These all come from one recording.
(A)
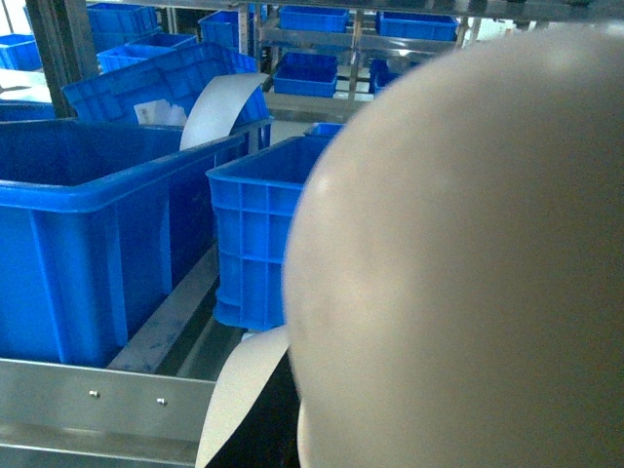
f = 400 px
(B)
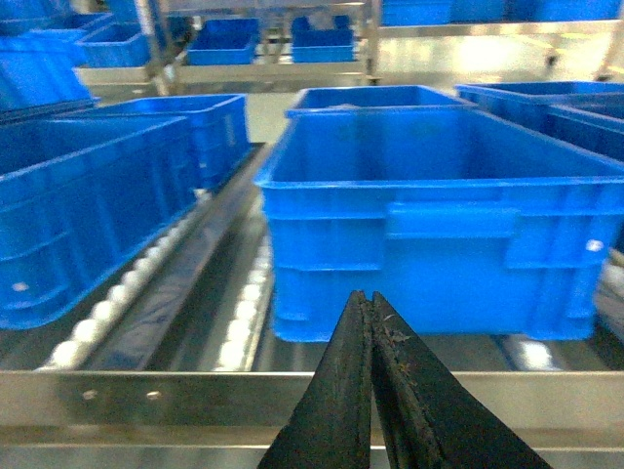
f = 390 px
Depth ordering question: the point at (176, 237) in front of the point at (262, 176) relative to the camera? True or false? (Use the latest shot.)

false

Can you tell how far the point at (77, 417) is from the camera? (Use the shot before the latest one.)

34.5 centimeters

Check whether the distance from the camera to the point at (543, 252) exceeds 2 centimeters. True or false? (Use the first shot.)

true

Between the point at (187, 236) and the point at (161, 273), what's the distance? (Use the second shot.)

13.1 centimeters

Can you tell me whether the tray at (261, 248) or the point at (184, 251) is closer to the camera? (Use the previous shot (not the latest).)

the tray at (261, 248)

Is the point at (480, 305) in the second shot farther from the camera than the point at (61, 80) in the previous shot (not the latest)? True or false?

false

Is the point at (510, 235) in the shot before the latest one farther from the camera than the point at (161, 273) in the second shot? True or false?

false

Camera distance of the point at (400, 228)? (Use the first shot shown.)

5.4 centimeters

